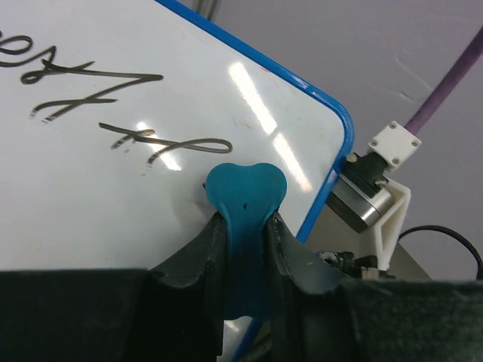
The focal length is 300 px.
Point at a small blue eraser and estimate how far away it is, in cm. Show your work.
Pixel: (247, 194)
Endpoints: (243, 315), (246, 165)
Apparent size = √((246 − 243)² + (315 − 165)²) = 150 px
Physical size ≈ 6.4 cm
Depth = focal length × physical size / apparent size = 300 × 6.4 / 150 = 12.8 cm
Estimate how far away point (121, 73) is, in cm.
14.9
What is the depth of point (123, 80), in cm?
14.9
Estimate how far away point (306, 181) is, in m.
0.164
